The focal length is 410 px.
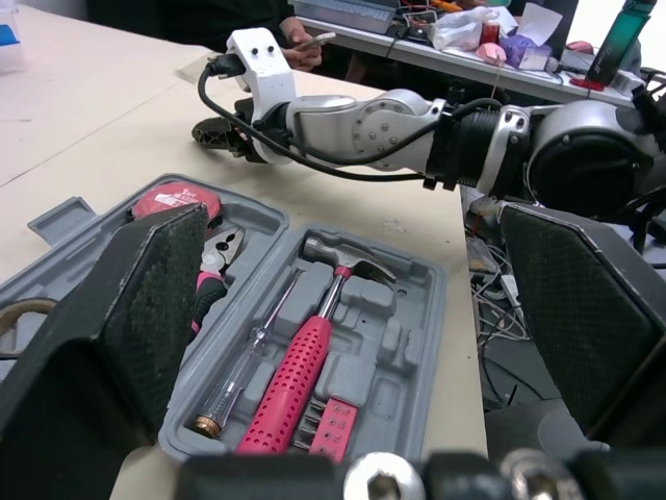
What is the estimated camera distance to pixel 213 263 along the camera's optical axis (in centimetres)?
28.3

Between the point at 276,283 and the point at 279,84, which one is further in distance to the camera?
the point at 279,84

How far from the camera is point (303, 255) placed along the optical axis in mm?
315

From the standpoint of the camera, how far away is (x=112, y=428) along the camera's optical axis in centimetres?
6.3

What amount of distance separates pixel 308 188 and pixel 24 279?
247mm

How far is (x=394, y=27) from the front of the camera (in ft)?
4.037

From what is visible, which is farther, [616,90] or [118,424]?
[616,90]

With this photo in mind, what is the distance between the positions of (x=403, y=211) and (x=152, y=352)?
0.358 metres

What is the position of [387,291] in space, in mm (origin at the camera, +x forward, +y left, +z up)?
(287, -38, -31)

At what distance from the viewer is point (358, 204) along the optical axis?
1.322 ft

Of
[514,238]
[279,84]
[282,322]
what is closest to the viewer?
[514,238]

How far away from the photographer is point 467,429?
0.232 meters

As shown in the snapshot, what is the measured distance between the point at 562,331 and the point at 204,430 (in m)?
0.171

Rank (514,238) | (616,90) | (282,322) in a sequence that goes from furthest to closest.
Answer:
(616,90) > (282,322) > (514,238)

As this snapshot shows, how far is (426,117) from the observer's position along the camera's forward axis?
305 mm

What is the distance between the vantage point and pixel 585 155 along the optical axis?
25.6 centimetres

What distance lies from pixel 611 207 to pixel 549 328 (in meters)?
0.243

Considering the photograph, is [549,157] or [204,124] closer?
[549,157]

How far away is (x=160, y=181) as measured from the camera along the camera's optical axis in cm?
34.1

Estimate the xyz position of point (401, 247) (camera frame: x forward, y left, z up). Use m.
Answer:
(0.360, -0.059, -0.001)

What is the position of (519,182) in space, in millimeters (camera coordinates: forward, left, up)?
(302, -138, 47)

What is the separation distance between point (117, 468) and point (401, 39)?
52.18 inches

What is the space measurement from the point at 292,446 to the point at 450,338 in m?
0.139
